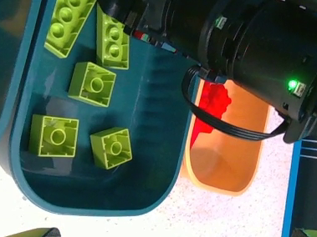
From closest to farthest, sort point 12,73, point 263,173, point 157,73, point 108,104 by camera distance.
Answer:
point 12,73
point 108,104
point 157,73
point 263,173

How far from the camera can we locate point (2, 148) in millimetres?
214

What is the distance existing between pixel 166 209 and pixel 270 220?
0.33m

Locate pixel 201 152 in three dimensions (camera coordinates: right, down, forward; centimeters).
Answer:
(5.8, 4.6, 44.2)

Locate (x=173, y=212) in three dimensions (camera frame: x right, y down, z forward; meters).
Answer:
(0.020, 0.121, 0.414)

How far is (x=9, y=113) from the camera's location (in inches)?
7.66

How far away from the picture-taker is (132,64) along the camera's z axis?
34.2 centimetres

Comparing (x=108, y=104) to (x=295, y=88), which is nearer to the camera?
(x=295, y=88)

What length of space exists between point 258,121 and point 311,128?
0.968 feet

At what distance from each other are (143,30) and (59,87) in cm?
11.2

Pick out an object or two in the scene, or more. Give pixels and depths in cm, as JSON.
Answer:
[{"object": "red brick", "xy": [216, 104], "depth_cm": 42.5}, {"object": "orange bin", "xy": [225, 160], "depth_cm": 45.9}]

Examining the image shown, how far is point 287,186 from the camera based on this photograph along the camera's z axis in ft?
2.24

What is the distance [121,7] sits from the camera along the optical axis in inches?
8.80

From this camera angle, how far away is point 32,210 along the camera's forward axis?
278 millimetres

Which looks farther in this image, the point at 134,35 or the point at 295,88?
the point at 134,35

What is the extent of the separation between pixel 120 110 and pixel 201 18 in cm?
16.4

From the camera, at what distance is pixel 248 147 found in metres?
0.44

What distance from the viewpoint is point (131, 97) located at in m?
0.34
